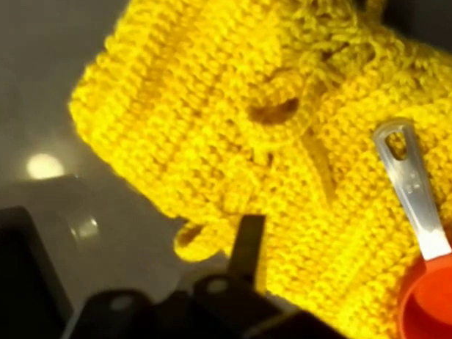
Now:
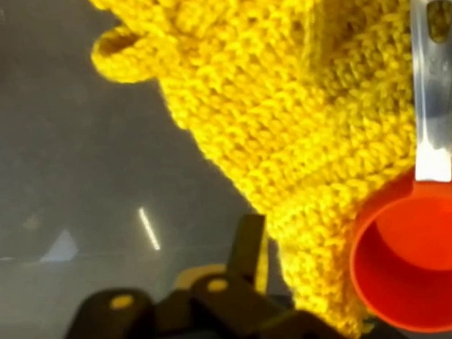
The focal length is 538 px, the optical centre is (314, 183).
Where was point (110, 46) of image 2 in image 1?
[185, 238]
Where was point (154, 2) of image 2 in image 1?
[206, 201]
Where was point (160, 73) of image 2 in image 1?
[223, 245]
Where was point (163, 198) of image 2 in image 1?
hidden
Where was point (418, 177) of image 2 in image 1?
[426, 257]
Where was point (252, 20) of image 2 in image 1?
[273, 189]
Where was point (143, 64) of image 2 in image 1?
[210, 243]
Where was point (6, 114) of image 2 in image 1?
hidden
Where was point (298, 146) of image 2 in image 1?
[336, 263]
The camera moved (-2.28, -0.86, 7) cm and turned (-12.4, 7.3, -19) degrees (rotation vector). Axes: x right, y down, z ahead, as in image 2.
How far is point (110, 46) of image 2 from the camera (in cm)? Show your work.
In image 1: (185, 238)
Lens distortion: small
Corrected for the turn = (185, 238) rotated by (12.4, -7.3, 19) degrees = (117, 64)
Shift in y = 64 - 46 = 18 px
Pixels from centre = 64 - 183 = -119 px
Depth = (focal length * move down - pixels from centre * move ahead) / shift = (538 * (-0.86) - (-119) * 7) / 18 = (-462.68 - (-833)) / 18 = 370.32 / 18 = 20.6 cm
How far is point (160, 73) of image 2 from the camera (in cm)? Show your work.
In image 1: (223, 245)
Lens distortion: small
Corrected for the turn = (223, 245) rotated by (12.4, -7.3, 19) degrees = (155, 84)
Shift in y = 84 - 73 = 11 px
Pixels from centre = 84 - 183 = -99 px
Depth = (focal length * move down - pixels from centre * move ahead) / shift = (538 * (-0.86) - (-99) * 7) / 11 = (-462.68 - (-693)) / 11 = 230.32 / 11 = 20.9 cm
